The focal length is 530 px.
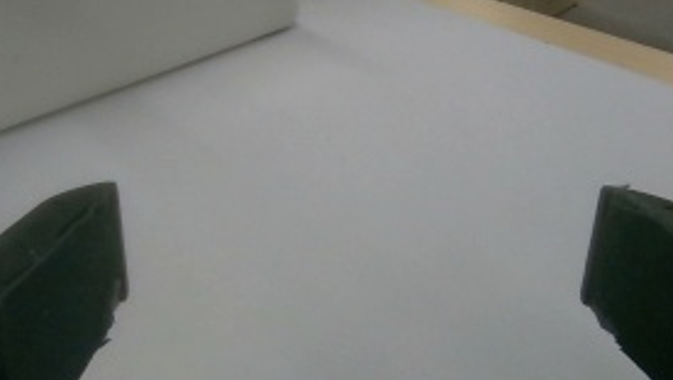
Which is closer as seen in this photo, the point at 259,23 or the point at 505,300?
the point at 505,300

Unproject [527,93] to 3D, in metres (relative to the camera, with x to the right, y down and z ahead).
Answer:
(0.126, -0.064, 0.358)

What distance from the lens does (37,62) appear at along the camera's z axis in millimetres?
310

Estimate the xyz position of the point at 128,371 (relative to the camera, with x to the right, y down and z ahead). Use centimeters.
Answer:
(-8.1, 7.1, 20.3)

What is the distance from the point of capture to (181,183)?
286 mm

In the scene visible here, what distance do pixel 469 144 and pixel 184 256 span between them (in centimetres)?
17.3

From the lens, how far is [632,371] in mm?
207

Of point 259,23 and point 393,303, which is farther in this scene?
point 259,23

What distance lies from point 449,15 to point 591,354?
322 mm

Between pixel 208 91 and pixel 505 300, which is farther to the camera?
pixel 208 91

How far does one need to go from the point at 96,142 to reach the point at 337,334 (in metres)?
0.197

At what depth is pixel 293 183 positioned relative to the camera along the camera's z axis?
0.287 meters

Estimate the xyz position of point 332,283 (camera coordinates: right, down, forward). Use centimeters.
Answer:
(-0.2, 4.1, 23.7)

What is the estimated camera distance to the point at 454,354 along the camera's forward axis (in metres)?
0.212

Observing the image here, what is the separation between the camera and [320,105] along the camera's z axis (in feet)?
1.135

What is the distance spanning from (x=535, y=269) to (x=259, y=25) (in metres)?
0.275

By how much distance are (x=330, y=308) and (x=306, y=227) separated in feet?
0.162

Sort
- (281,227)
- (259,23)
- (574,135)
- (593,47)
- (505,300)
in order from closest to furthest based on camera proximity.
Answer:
(505,300), (281,227), (574,135), (259,23), (593,47)

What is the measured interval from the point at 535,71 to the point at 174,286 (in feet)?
0.942

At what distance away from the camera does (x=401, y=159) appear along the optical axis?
304 millimetres

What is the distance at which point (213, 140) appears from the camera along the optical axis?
1.041ft

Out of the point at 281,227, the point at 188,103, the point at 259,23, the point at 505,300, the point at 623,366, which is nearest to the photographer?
the point at 623,366

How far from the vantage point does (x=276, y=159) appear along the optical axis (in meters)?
0.303
